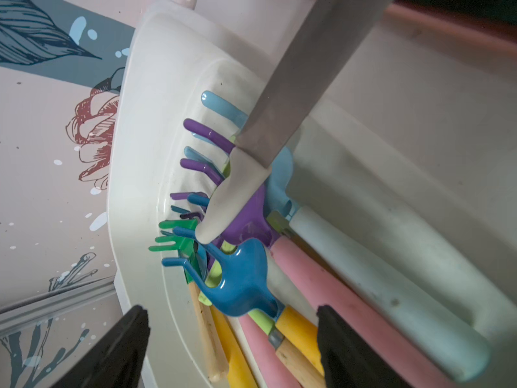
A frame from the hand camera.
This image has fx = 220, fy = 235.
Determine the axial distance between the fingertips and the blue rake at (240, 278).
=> 55 millimeters.
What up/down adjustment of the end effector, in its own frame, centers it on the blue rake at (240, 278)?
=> Down: 38 millimeters.
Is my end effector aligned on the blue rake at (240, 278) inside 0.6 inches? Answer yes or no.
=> no
